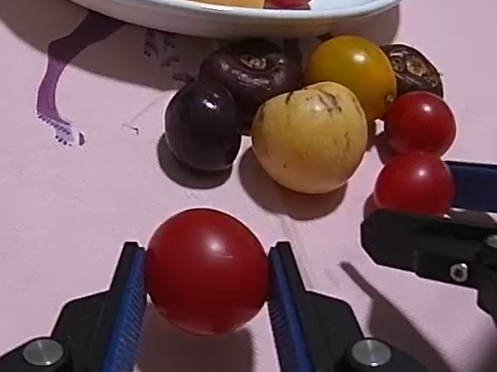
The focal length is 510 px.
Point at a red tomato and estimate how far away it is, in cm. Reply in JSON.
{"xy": [208, 278], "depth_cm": 11.0}
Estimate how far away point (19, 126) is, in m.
0.189
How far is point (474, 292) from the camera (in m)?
0.160
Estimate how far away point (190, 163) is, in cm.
17.7
